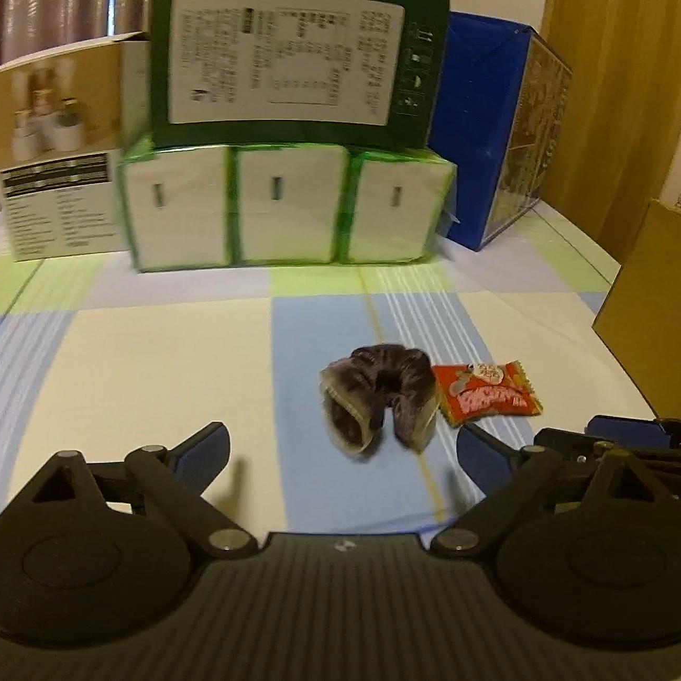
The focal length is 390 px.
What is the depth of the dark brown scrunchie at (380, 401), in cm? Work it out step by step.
Actual size ≈ 5.7 cm
Edge pixels: (323, 406), (437, 395)
Size in pixels = √((437 − 323)² + (406 − 395)²) = 115 px
Distance from the camera = focal length × actual size / size in pixels = 390 × 5.7 / 115 = 19.3 cm
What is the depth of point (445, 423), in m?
0.209
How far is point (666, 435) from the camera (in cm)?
15.1
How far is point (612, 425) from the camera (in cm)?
18.7
